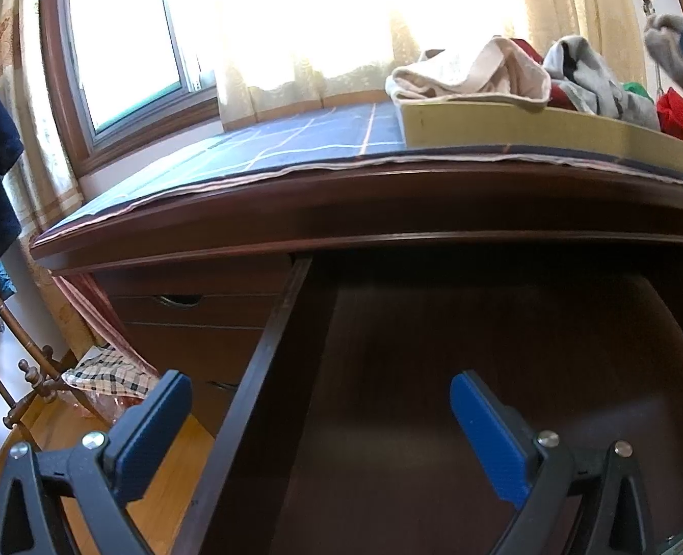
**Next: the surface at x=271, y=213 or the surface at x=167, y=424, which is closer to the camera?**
surface at x=167, y=424

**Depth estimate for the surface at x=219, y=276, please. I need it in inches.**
11.4

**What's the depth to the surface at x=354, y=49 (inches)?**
22.3

